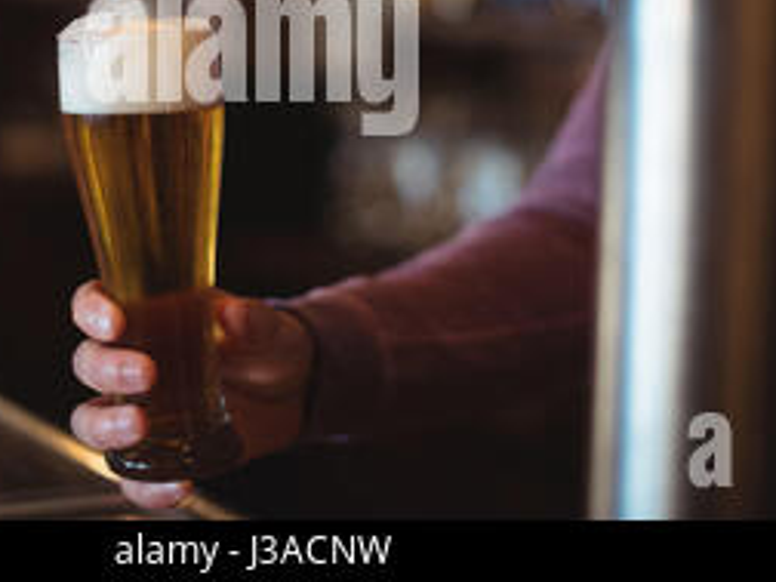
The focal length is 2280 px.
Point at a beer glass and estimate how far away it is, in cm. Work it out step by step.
Position in the image: (152, 217)
Edges: (121, 13), (189, 475)
Size in the image = sqrt((189 - 121)^2 + (475 - 13)^2) = 467 px
Real size: about 21.1 cm
Depth = focal length * real size / size in the image = 2280 * 21.1 / 467 = 103.0 cm
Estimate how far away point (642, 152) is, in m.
0.67
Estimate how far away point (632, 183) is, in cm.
67.5
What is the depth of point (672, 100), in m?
0.67
